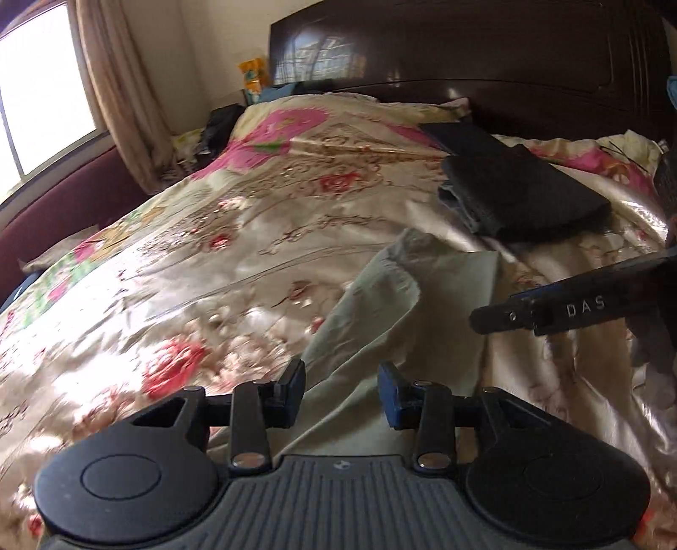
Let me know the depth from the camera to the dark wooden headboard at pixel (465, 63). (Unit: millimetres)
Looks like 690 millimetres.

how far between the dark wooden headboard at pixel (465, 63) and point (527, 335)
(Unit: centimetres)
Best guess: 86.3 centimetres.

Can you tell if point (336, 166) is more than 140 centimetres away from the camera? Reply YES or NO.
NO

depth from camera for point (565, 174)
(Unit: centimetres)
Roughly 39.6 centimetres from the viewpoint.

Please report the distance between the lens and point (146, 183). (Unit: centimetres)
About 161.9 centimetres from the camera.

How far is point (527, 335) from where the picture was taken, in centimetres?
Looks like 24.1 centimetres.

